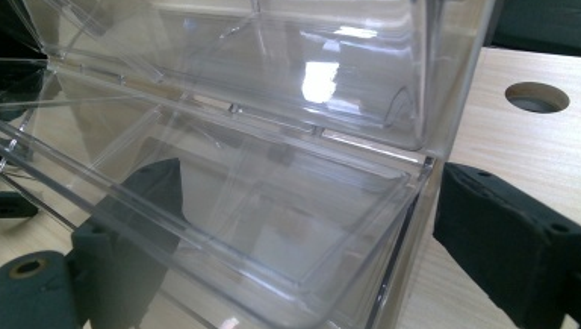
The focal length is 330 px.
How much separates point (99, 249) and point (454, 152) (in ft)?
0.936

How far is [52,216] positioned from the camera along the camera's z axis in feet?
0.949

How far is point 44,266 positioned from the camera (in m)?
0.060

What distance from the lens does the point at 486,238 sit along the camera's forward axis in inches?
3.16

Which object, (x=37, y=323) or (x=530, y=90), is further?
(x=530, y=90)

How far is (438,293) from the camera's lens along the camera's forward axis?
0.673 ft

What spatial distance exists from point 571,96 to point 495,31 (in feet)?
2.411

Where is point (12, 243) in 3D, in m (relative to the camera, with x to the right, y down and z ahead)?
(-0.240, 0.068, 0.274)

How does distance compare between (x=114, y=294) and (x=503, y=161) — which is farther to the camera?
(x=503, y=161)

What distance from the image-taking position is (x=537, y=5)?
38.77 inches

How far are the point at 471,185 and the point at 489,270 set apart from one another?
21 mm

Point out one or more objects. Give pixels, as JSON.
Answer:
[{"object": "wall", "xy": [407, 235]}]

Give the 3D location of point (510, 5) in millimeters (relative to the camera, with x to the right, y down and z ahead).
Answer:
(669, -484, 1009)

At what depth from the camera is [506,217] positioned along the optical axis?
0.074 meters

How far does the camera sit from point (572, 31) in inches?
33.80

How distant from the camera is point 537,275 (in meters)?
0.068

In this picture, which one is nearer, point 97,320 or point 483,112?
point 97,320

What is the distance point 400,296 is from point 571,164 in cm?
17.9
